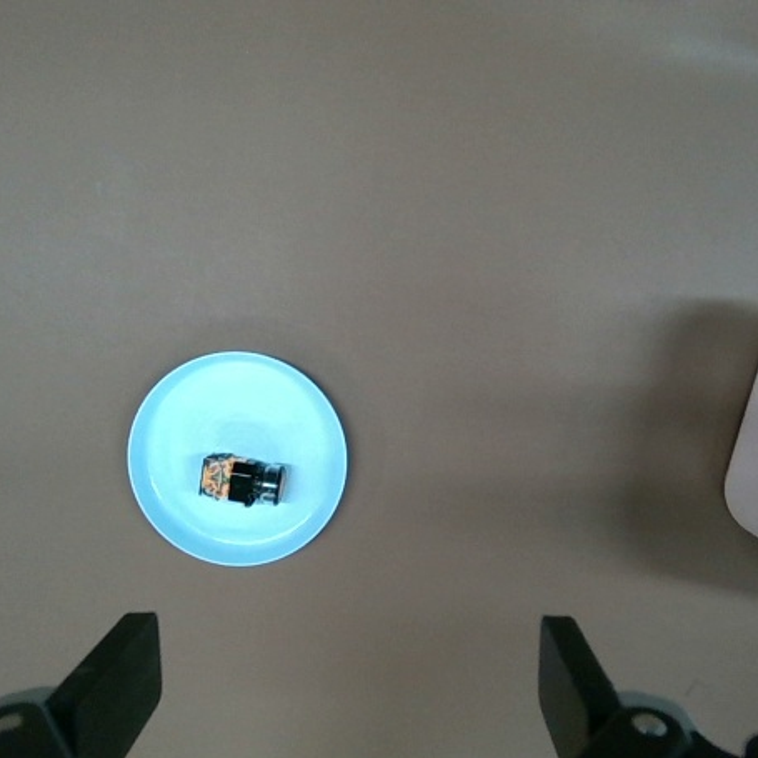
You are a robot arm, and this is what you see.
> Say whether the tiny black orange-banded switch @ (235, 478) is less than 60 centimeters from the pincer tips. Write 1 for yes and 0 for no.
1
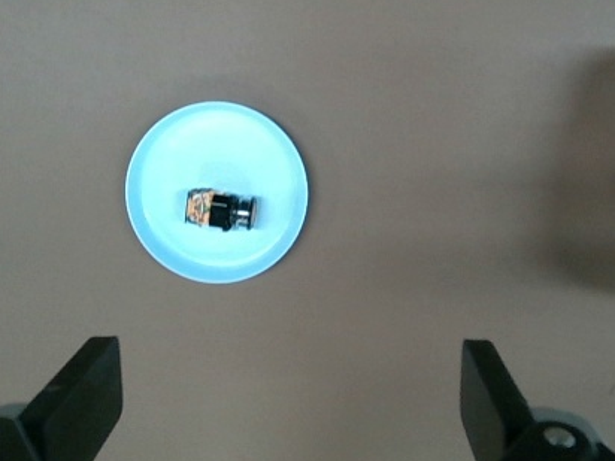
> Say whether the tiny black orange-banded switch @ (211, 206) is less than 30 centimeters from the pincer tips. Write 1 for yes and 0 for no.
0
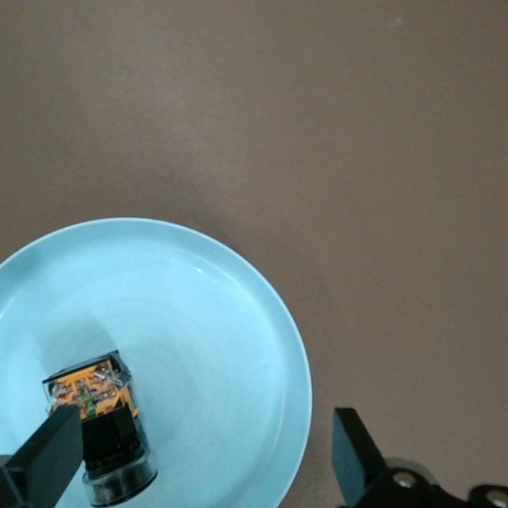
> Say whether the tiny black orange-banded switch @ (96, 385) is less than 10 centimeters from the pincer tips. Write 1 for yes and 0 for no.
1
